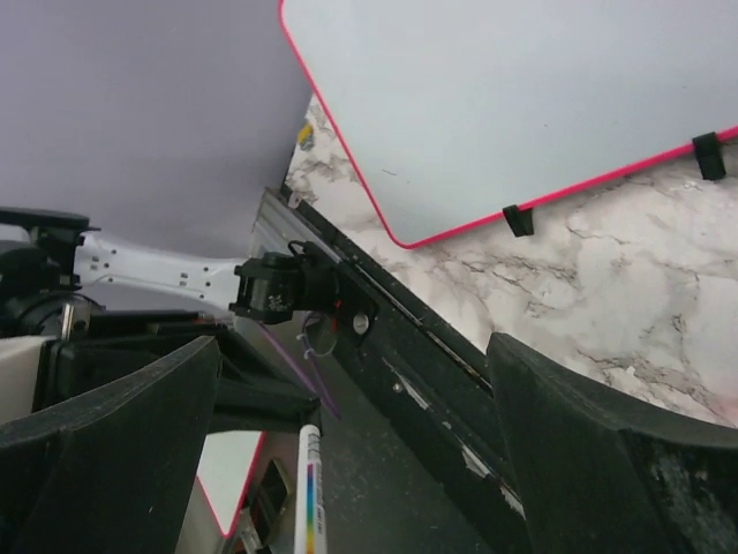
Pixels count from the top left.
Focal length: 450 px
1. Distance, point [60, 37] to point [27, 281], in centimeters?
Approximately 43.8 centimeters
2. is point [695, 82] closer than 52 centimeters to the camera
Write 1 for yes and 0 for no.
1
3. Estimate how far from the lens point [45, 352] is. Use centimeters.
Approximately 20.8 centimeters
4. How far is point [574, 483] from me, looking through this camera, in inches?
Approximately 3.5 inches
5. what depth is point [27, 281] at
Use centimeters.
Approximately 30.4 centimeters
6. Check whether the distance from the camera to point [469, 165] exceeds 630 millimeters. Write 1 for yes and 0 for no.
0
